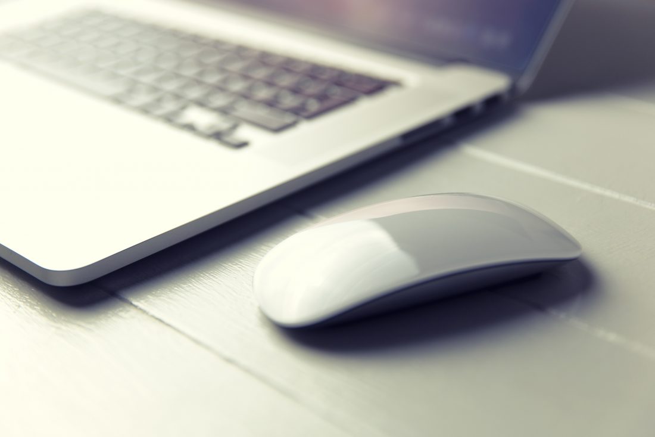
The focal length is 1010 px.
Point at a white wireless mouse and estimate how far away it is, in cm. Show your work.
Location: (405, 256)
Edge pixels: (256, 285), (560, 228)
Apparent size = √((560 − 256)² + (285 − 228)²) = 309 px
Actual size ≈ 10.5 cm
Distance = focal length × actual size ÷ apparent size = 1010 × 10.5 ÷ 309 = 34.3 cm
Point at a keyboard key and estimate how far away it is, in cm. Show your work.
Location: (262, 115)
Edge pixels: (228, 109), (295, 123)
Apparent size = √((295 − 228)² + (123 − 109)²) = 68 px
Actual size ≈ 3.1 cm
Distance = focal length × actual size ÷ apparent size = 1010 × 3.1 ÷ 68 = 46.0 cm
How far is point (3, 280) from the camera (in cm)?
36.1
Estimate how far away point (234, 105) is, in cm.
46.9
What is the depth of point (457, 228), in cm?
34.8
